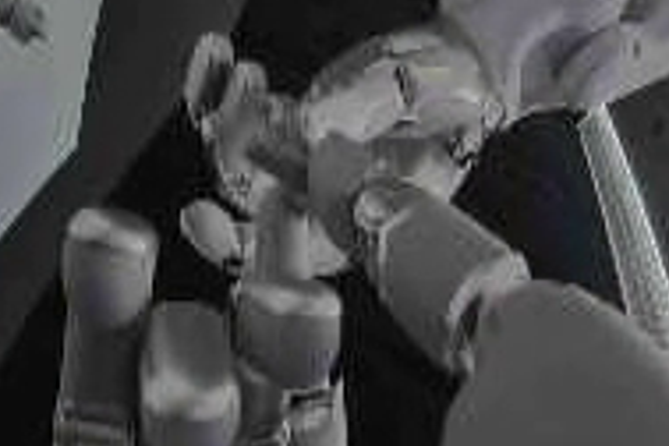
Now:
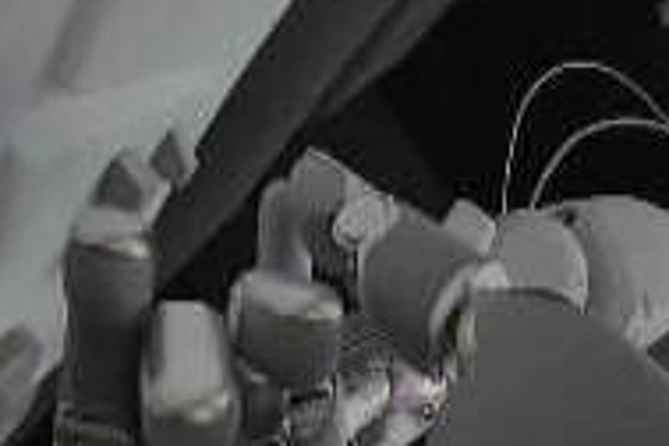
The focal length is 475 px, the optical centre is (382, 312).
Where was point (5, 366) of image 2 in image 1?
out of view
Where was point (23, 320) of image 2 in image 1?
out of view
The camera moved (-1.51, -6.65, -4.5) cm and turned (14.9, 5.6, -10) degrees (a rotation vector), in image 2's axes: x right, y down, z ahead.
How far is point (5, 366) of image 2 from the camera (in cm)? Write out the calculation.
Same point in image 1: out of view, so can't triangulate
Depth by eye: about 16.9 cm
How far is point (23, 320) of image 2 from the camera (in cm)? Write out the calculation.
Same point in image 1: out of view, so can't triangulate
Depth by eye: about 19.0 cm
